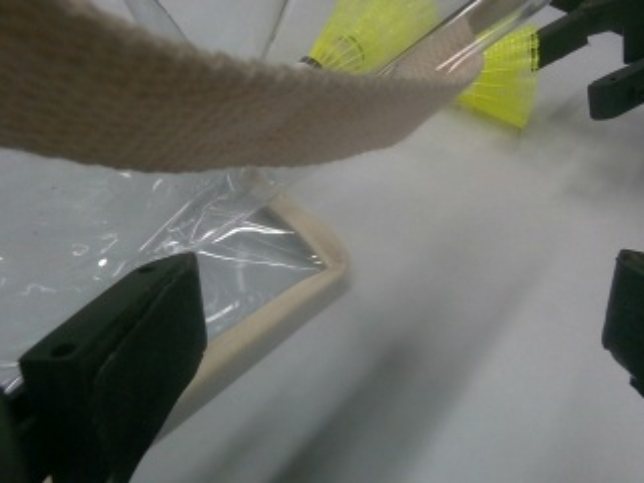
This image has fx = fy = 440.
the depth at point 355,178 in centimeters? A rough figure will do.
=> I'd estimate 23 cm.
Who's closer to the camera, point 447,238 or point 149,407?
=> Point 149,407 is nearer the lens.
Is point 232,35 further back in the scene than point 296,339? (yes/no)
=> Yes
